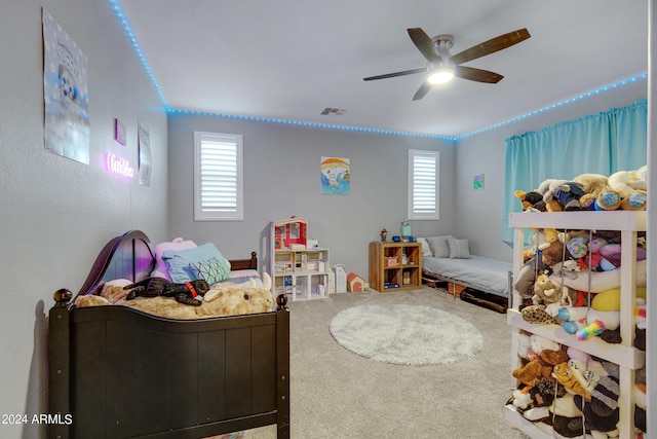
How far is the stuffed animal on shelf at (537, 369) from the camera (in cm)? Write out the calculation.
Edge pixels: (520, 382), (565, 352)
True span ≈ 25.6 cm
Apparent span = √((565 − 520)² + (382 − 352)²) = 54 px
Focal length ≈ 300 px
Depth = focal length × true span / apparent span = 300 × 25.6 / 54 = 142.2 cm
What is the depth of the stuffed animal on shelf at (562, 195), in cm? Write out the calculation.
Edge pixels: (543, 194), (586, 194)
True span ≈ 19.3 cm
Apparent span = 586 − 543 = 43 px
Depth = focal length × true span / apparent span = 300 × 19.3 / 43 = 134.7 cm
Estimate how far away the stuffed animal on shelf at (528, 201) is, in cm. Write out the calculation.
Edge pixels: (515, 196), (543, 197)
True span ≈ 14.6 cm
Apparent span = √((543 − 515)² + (197 − 196)²) = 28 px
Depth = focal length × true span / apparent span = 300 × 14.6 / 28 = 156.4 cm
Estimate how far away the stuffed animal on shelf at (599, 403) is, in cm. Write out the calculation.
Edge pixels: (597, 360), (595, 430)
True span ≈ 28.4 cm
Apparent span = √((597 − 595)² + (430 − 360)²) = 70 px
Depth = focal length × true span / apparent span = 300 × 28.4 / 70 = 121.7 cm
